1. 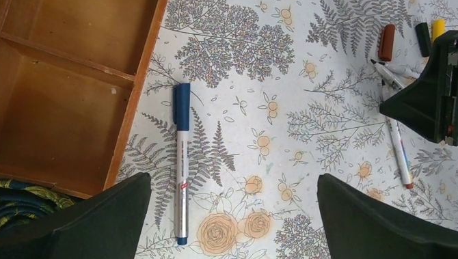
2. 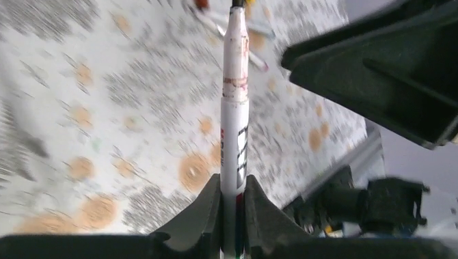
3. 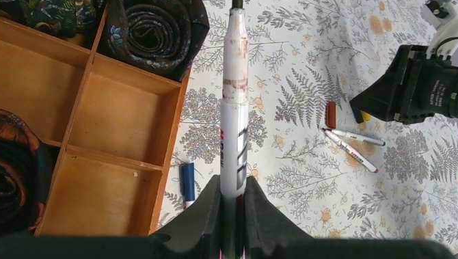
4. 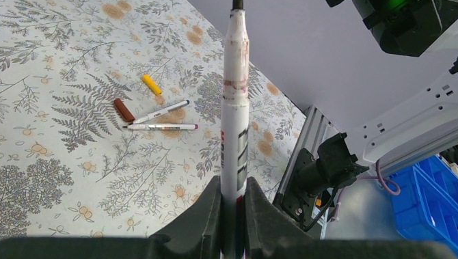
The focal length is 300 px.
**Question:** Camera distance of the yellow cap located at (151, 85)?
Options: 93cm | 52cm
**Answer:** 52cm

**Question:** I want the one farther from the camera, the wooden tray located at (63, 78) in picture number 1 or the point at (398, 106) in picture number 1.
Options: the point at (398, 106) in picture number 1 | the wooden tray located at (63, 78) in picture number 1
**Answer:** the point at (398, 106) in picture number 1

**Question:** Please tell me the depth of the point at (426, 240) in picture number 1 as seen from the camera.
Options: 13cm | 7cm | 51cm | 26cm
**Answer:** 7cm

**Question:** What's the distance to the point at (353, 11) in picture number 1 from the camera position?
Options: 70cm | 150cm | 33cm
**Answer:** 33cm

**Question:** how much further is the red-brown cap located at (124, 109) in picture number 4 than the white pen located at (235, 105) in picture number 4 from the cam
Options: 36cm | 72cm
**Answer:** 36cm

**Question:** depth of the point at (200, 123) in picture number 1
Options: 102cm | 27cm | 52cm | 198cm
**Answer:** 27cm

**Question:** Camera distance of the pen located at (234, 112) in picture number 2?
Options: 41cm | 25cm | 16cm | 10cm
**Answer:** 10cm

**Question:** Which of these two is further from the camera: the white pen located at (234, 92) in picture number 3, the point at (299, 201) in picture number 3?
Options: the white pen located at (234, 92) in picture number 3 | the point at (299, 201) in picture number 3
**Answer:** the point at (299, 201) in picture number 3

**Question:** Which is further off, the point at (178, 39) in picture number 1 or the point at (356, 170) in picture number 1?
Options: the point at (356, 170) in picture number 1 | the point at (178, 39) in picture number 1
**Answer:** the point at (356, 170) in picture number 1

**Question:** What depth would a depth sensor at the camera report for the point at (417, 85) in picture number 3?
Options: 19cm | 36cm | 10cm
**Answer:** 36cm

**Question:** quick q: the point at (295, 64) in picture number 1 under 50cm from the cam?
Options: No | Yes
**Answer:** Yes

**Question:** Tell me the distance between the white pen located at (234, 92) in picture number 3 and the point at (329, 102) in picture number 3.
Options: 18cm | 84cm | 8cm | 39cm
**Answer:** 39cm

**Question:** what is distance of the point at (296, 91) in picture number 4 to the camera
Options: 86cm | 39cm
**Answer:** 86cm

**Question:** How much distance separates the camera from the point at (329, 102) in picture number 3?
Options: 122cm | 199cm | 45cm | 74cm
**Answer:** 45cm

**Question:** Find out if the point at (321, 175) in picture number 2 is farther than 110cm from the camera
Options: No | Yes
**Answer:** No

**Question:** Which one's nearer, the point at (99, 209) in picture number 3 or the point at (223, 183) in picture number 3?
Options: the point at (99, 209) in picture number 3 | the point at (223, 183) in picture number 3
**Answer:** the point at (223, 183) in picture number 3

